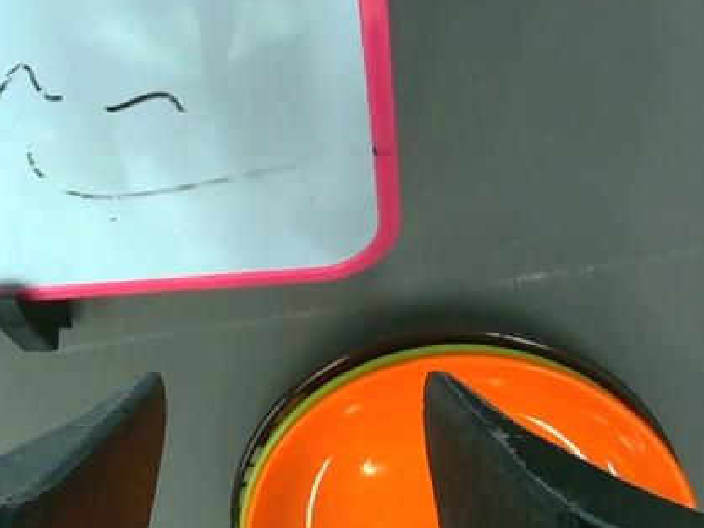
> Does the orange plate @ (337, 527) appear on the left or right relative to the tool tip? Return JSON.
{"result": "right"}
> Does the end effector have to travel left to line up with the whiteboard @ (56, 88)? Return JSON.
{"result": true}
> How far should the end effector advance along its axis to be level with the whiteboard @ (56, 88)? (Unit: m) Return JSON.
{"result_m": 0.053}
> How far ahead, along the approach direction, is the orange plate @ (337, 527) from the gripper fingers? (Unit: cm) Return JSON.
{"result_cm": 1.2}
